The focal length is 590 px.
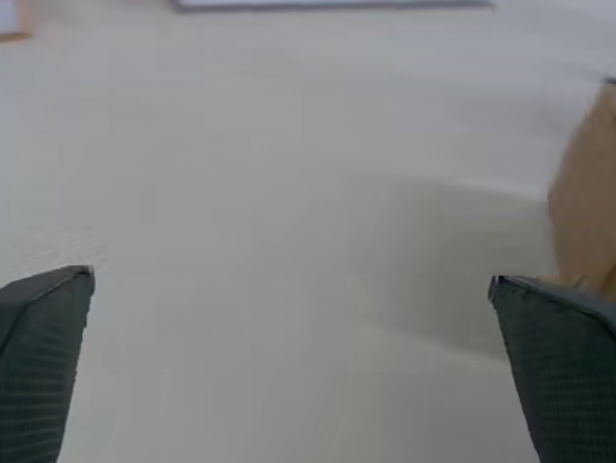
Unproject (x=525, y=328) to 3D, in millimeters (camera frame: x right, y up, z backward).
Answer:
(33, -15, -94)

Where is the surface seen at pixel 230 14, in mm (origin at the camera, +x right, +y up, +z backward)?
(-51, 140, -382)

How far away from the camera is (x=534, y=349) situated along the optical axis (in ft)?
0.299

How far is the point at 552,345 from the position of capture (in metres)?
0.086

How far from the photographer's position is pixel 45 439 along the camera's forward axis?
75 mm

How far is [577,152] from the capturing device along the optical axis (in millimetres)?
234

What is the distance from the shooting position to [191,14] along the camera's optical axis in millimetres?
375

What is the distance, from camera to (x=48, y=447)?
3.02 inches

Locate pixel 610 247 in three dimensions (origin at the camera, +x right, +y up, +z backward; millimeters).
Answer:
(90, -5, -185)

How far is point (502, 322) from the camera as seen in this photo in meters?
0.103

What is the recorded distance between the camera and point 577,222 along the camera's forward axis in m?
0.215

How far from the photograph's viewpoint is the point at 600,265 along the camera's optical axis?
0.615 feet
